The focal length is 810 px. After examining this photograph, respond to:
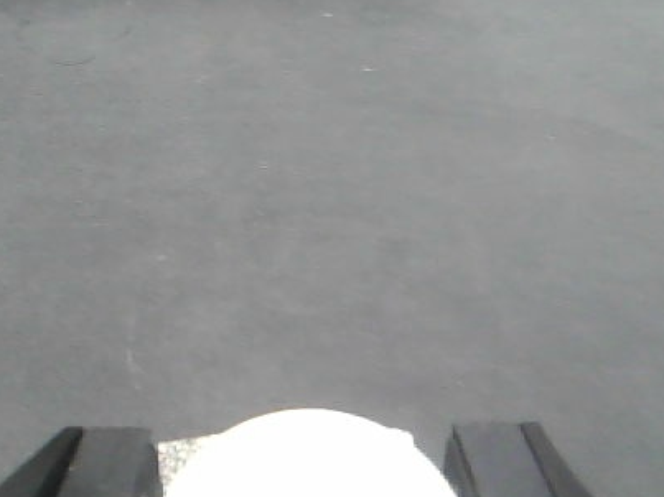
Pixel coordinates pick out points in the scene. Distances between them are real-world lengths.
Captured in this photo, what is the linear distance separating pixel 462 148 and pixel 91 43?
0.35m

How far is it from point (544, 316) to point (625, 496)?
0.12 meters

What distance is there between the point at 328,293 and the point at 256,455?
1.266 feet

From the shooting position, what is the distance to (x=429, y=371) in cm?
45.2

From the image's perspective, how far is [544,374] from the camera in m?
0.46

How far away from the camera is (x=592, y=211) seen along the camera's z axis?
0.59m

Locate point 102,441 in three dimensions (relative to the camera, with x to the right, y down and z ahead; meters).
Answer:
(-0.029, 0.025, 0.104)

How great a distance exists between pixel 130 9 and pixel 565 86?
419 millimetres

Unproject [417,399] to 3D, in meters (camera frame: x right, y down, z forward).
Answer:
(0.045, 0.080, 0.436)

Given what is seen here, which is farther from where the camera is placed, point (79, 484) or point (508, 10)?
point (508, 10)

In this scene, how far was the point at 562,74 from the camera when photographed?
2.459ft

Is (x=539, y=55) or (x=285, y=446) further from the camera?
(x=539, y=55)

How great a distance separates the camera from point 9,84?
26.51 inches

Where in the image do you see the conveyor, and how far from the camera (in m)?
[323, 183], 0.589 m

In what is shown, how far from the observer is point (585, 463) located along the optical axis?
1.348 ft

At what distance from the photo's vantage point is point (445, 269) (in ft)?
1.72

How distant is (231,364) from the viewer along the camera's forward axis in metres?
0.45

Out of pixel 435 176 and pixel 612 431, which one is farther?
pixel 435 176
